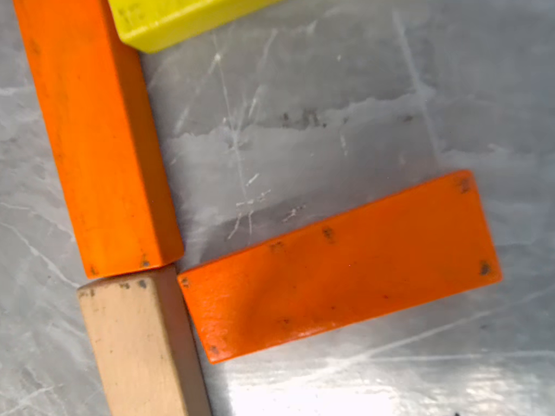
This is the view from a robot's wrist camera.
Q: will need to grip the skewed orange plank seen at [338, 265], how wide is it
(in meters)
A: 0.029 m.
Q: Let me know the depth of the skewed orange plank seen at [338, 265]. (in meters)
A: 0.104 m.
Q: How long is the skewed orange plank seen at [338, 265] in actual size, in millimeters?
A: 90 mm.
